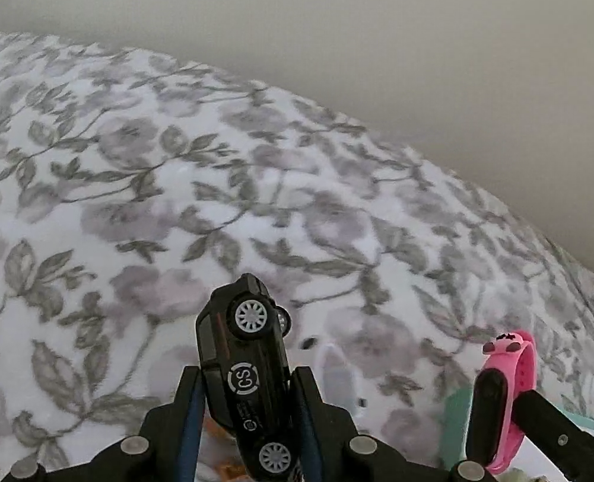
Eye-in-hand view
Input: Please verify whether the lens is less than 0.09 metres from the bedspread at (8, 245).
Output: No
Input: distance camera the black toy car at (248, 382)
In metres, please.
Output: 0.105
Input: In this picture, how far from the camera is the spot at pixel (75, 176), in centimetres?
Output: 27.8
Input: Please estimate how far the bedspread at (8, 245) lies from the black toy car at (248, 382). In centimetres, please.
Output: 23.9
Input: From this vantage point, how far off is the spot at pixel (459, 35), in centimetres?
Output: 36.1
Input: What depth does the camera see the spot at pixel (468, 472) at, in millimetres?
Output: 62
